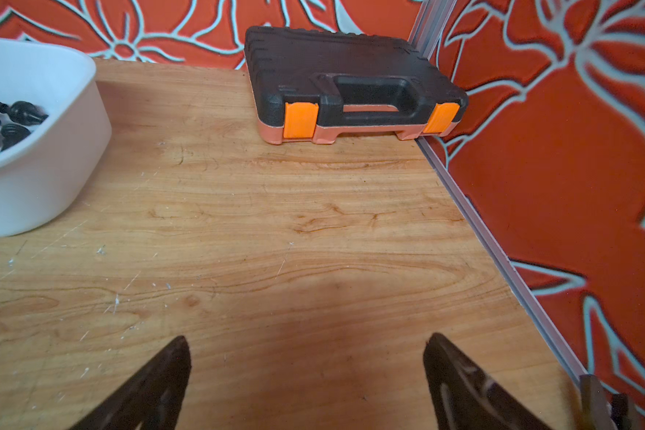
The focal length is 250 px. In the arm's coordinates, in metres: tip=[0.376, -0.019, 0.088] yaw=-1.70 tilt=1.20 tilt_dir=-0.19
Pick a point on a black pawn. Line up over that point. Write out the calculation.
Black pawn: at (23, 113)
Spot straight below the gripper: (291, 384)
Offset right in the picture ≈ -0.269 m
Offset up in the picture ≈ 0.190 m
Picture right, in the arm's axes = (cos(yaw), sin(yaw)) = (cos(-1.70), sin(-1.70)) = (-0.129, -0.992)
Picture up, in the arm's axes = (-sin(yaw), cos(yaw)) = (0.992, -0.129)
Move = offset right × picture right + offset up × picture up = -0.269 × (-0.129, -0.992) + 0.190 × (0.992, -0.129) = (0.223, 0.242) m
Target = tip + move = (0.376, -0.019) + (0.223, 0.242) = (0.599, 0.223) m
Distance to move = √(0.223² + 0.242²) = 0.329 m
Lined up before moving (within 0.02 m)? 0.329 ≥ 0.02, so no
